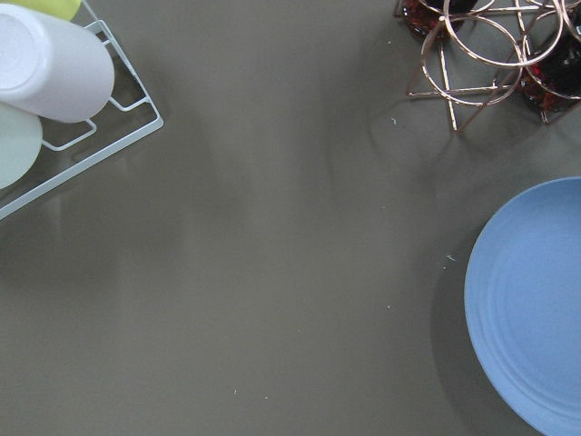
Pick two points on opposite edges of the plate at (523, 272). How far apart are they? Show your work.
Real span ≈ 18.5 cm
Opposite edges: (522, 193), (522, 418)
Span in pixels = 418 − 193 = 225 px
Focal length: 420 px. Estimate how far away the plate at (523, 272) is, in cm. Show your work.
Distance = focal length × real span / span in pixels = 420 × 18.5 / 225 = 34.5 cm
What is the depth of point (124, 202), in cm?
40.0
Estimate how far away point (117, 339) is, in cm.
37.3
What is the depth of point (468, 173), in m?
0.402
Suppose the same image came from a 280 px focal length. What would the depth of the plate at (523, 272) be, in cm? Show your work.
Distance = focal length × real span / span in pixels = 280 × 18.5 / 225 = 23.0 cm
